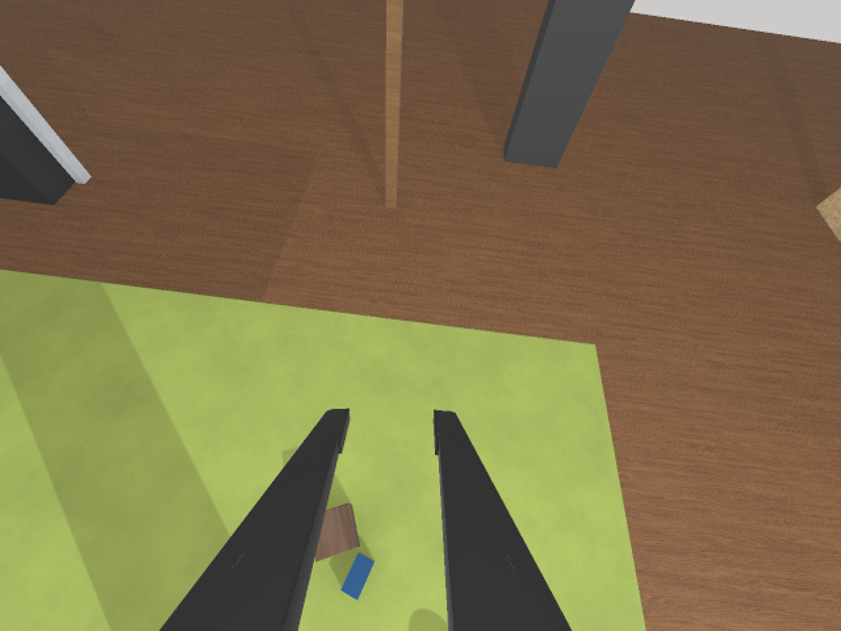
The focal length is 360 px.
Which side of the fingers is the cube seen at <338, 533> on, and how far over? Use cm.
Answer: left by 6.2 cm
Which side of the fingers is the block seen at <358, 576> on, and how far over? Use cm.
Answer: left by 4.6 cm
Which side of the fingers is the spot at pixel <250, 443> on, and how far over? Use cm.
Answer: left by 16.9 cm
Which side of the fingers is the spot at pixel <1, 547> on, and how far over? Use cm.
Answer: left by 36.1 cm
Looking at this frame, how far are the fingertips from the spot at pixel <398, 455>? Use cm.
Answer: 29.4 cm
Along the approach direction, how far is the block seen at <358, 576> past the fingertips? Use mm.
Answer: 92 mm
